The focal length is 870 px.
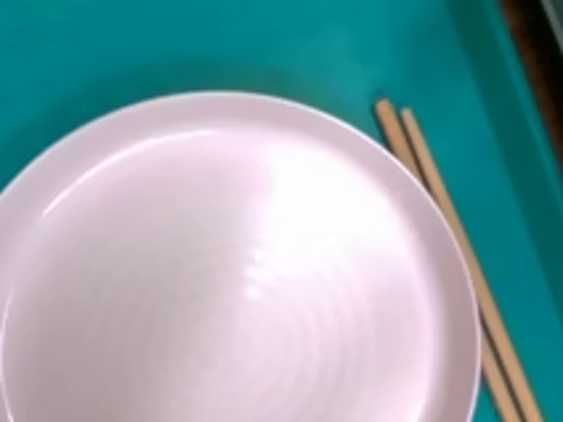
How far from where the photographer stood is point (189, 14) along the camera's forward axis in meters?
0.336

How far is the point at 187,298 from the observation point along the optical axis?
12.92 inches

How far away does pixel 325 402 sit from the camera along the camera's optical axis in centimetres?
33.0

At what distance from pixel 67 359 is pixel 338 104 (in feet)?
0.447

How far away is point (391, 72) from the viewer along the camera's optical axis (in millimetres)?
340

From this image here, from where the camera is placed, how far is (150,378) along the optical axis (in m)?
0.326

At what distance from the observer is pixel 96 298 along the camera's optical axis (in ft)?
1.069

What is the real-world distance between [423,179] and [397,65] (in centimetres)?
4.7

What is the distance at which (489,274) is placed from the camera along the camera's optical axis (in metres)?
0.340

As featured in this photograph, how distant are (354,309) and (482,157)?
3.13 inches

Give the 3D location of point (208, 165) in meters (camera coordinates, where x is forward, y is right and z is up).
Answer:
(0.328, -0.026, 0.017)

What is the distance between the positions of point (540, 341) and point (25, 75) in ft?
0.726

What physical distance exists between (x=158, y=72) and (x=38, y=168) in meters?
0.057

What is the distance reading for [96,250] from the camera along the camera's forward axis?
326 millimetres

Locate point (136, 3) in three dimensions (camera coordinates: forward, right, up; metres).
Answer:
(0.335, -0.053, 0.077)

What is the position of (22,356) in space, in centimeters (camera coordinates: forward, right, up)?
(32.2, -8.9, -5.1)

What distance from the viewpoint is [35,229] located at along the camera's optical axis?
1.051ft

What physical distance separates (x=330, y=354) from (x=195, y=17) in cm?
13.8
